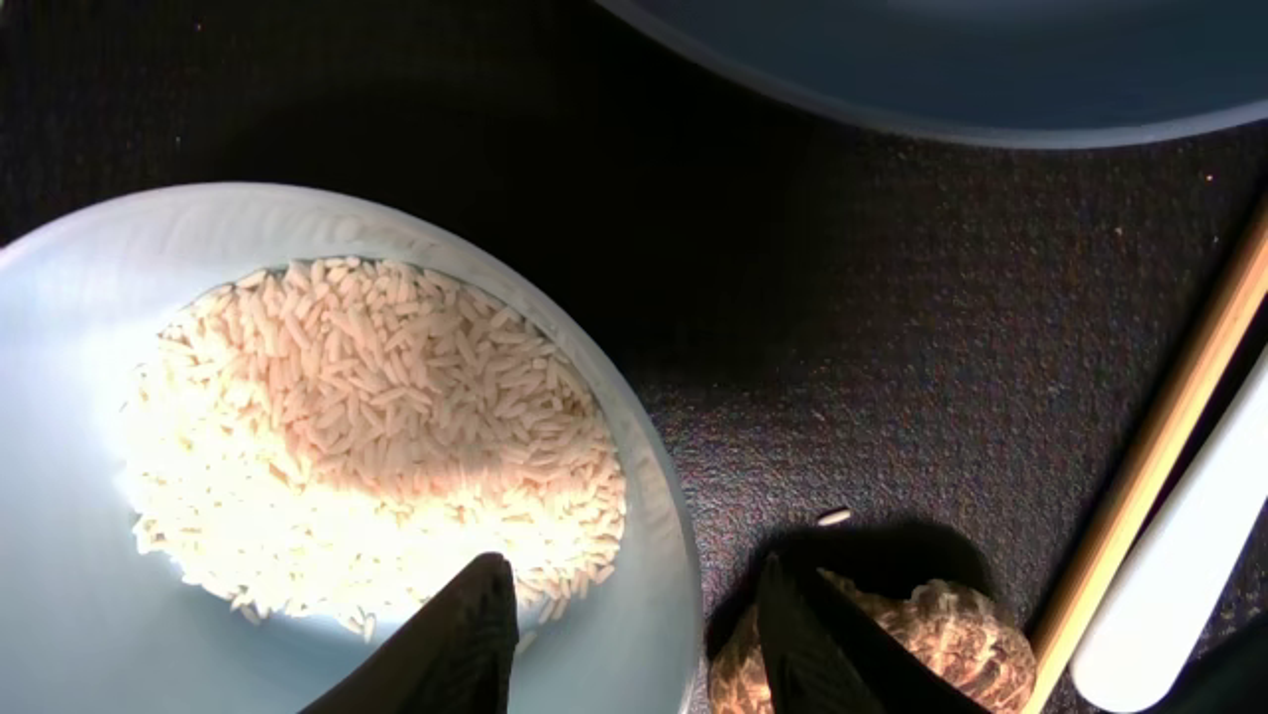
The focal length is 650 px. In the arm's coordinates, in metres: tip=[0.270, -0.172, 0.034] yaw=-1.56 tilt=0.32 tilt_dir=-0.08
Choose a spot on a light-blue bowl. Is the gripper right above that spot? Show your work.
Light-blue bowl: pixel (121, 641)
Where the gripper would land: (629, 516)
Offset right in the image ≈ -0.093 m
Offset up in the image ≈ -0.022 m
Image right, in the arm's axes = (cos(yaw), sin(yaw)) = (cos(-1.56), sin(-1.56)) = (0.011, -1.000)
Image up, in the arm's axes = (-sin(yaw), cos(yaw)) = (1.000, 0.011)
Move = offset right · image right + offset up · image up = -0.093 · (0.011, -1.000) + (-0.022) · (1.000, 0.011) = (-0.023, 0.093) m
Target = tip + move = (0.270, -0.172) + (-0.023, 0.093) = (0.247, -0.079) m
Distance to move = √((-0.023)² + 0.093²) = 0.096 m
Lined up (within 0.02 m)? 0.096 ≥ 0.02, so no
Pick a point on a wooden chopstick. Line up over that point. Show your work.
Wooden chopstick: pixel (1177, 407)
Where the gripper would land: (629, 516)
Offset right in the image ≈ 0.111 m
Offset up in the image ≈ 0.020 m
Image right, in the arm's axes = (cos(yaw), sin(yaw)) = (cos(-1.56), sin(-1.56)) = (0.011, -1.000)
Image up, in the arm's axes = (-sin(yaw), cos(yaw)) = (1.000, 0.011)
Move = offset right · image right + offset up · image up = 0.111 · (0.011, -1.000) + 0.020 · (1.000, 0.011) = (0.021, -0.111) m
Target = tip + move = (0.270, -0.172) + (0.021, -0.111) = (0.291, -0.283) m
Distance to move = √(0.021² + (-0.111)²) = 0.113 m
Lined up before the move (within 0.02 m)? 0.113 ≥ 0.02, so no
